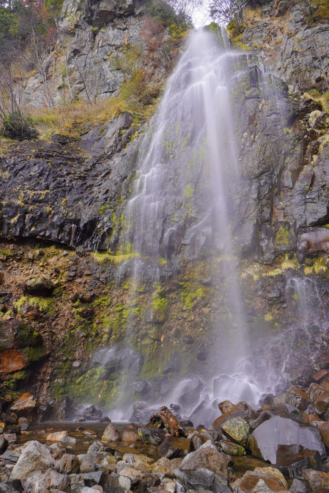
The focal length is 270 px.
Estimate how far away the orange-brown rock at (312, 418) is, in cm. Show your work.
Endpoints: (303, 418), (319, 417)
Physical size ≈ 30.2 cm
Apparent size = sqrt((319 - 303)^2 + (418 - 417)^2) = 16 px
Distance = focal length * physical size / apparent size = 270 * 30.2 / 16 = 509.6 cm
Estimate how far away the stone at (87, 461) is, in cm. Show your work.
Endpoints: (86, 453), (86, 472)
Physical size ≈ 26.6 cm
Apparent size = 472 - 453 = 19 px
Distance = focal length * physical size / apparent size = 270 * 26.6 / 19 = 378.0 cm
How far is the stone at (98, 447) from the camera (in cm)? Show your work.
Endpoints: (87, 451), (112, 451)
Physical size ≈ 43.7 cm
Apparent size = 112 - 87 = 25 px
Distance = focal length * physical size / apparent size = 270 * 43.7 / 25 = 472.0 cm
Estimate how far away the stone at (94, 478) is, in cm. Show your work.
Endpoints: (83, 478), (106, 478)
Physical size ≈ 27.9 cm
Apparent size = 106 - 83 = 23 px
Distance = focal length * physical size / apparent size = 270 * 27.9 / 23 = 327.5 cm
